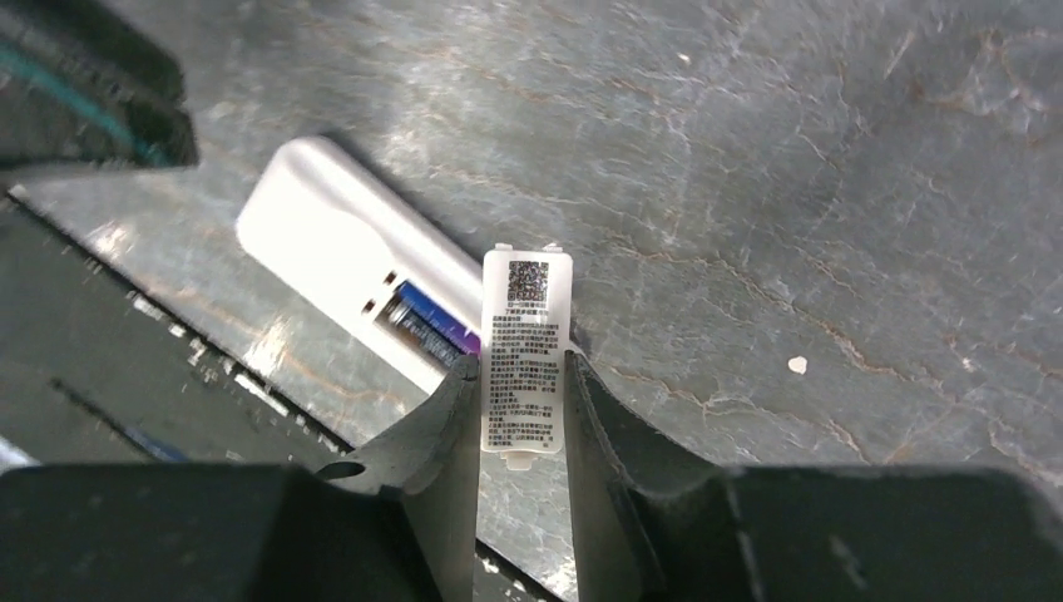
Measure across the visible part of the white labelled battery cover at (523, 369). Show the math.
True span ≈ 6.3 cm
Edges: (519, 469), (528, 251)
Span in the image = √((528 - 519)² + (469 - 251)²) = 218 px
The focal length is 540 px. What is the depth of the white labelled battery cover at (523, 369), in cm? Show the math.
Distance from the camera = focal length · true span / span in the image = 540 · 6.3 / 218 = 15.6 cm
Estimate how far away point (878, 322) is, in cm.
18.5
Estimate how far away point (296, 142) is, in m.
0.18
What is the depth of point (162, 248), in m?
0.21
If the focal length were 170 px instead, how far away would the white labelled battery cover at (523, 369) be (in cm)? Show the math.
Distance from the camera = focal length · true span / span in the image = 170 · 6.3 / 218 = 4.9 cm
